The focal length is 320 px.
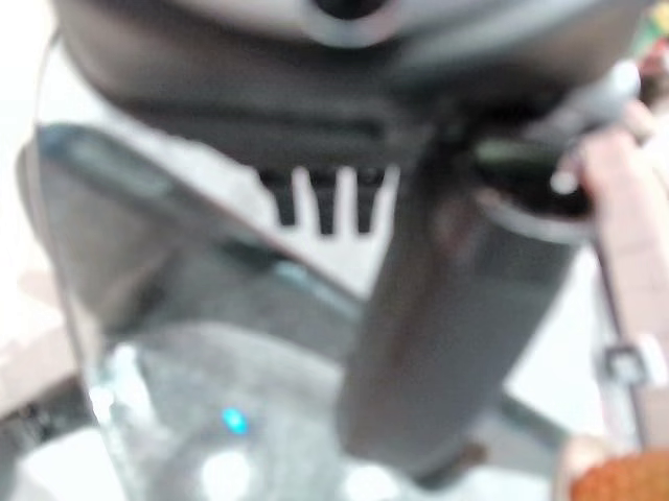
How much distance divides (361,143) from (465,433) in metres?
0.090

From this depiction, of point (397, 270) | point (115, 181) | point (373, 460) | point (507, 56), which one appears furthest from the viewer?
point (115, 181)

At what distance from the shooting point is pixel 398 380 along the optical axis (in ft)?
0.286

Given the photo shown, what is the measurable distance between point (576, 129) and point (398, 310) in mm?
54

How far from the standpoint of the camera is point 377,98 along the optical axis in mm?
61

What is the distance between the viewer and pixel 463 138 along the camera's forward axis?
6.7 cm

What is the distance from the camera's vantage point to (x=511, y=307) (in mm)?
63

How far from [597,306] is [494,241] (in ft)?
1.885

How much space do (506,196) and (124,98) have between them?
0.084 meters

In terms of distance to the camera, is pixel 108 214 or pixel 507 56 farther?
pixel 108 214

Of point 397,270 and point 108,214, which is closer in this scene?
point 397,270

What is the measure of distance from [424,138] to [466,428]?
0.273 feet

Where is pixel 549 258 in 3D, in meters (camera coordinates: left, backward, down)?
(-0.036, -0.057, -0.001)

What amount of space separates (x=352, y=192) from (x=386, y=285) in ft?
0.182

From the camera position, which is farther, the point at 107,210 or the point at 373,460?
the point at 107,210

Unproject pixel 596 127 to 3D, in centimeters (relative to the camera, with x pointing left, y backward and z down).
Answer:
(-5.3, -6.8, -2.9)

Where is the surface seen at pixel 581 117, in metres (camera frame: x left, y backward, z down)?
(-0.048, -0.066, -0.030)

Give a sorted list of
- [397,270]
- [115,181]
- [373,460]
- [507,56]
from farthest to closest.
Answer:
[115,181]
[373,460]
[397,270]
[507,56]

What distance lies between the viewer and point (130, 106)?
72 mm

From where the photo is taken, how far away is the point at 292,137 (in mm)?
78

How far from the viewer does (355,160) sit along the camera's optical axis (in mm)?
87

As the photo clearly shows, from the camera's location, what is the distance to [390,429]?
0.343 ft

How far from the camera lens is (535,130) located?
0.206ft
